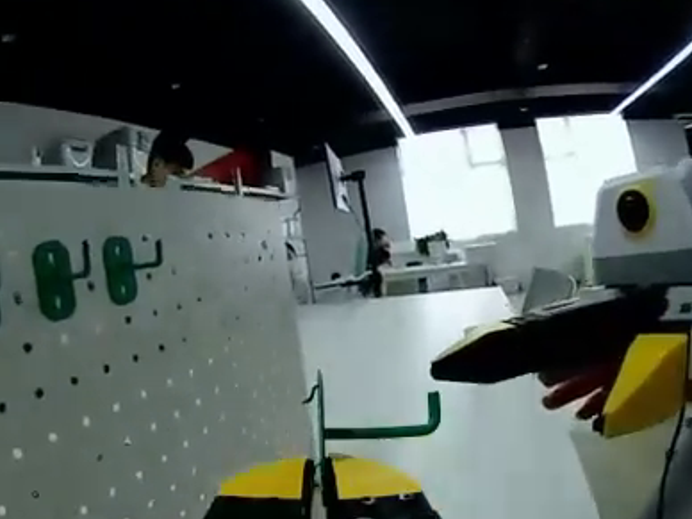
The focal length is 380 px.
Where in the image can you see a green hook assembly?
(389, 432)

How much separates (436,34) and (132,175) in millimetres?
2981

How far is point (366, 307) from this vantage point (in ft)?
5.839

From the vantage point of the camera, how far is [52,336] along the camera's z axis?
157 mm

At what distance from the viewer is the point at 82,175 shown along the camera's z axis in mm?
2116

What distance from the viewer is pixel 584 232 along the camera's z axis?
4.892 meters

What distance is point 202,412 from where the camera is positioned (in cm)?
26.7

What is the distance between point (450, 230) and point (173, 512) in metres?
5.487

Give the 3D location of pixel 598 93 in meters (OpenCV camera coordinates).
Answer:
(3.632, -2.381, 4.102)

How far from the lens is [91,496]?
0.502 ft

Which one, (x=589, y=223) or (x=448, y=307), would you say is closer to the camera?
(x=448, y=307)

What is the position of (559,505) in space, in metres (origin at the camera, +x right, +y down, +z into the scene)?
(0.248, 0.267, 0.305)

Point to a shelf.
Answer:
(93,175)

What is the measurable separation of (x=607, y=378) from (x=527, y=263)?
5.589 meters

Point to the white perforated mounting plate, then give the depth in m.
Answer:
(4,434), 0.113 m

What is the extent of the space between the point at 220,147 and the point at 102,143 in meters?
2.035

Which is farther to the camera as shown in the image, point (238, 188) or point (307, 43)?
point (238, 188)

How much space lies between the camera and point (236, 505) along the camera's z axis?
0.071m

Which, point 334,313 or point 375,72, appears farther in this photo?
point 375,72

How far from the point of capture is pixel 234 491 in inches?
3.09
